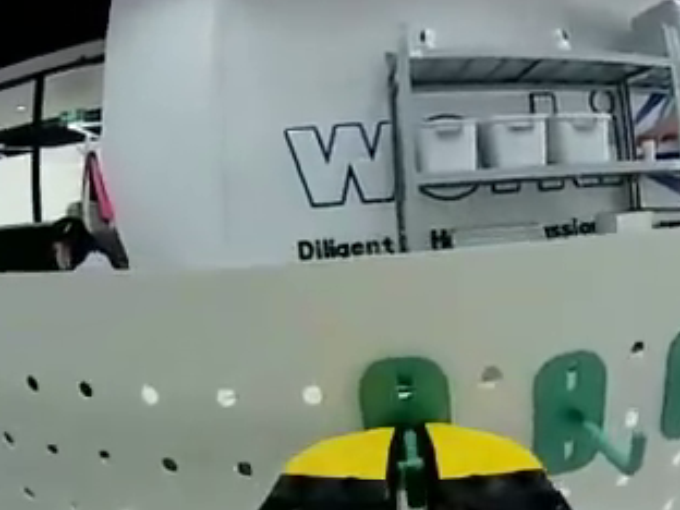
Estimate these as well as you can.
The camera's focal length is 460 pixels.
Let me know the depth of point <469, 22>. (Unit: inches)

Its depth is about 95.3 inches.

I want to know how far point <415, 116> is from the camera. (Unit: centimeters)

The camera is 246.7 centimeters from point <415, 116>.

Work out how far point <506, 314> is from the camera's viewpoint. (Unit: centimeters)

Around 12.3 centimeters.

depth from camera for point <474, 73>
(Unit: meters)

It's about 2.148 meters away.

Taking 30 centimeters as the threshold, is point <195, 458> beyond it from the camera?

Nope.

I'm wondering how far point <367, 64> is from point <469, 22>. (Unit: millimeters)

It comes to 684 millimeters.

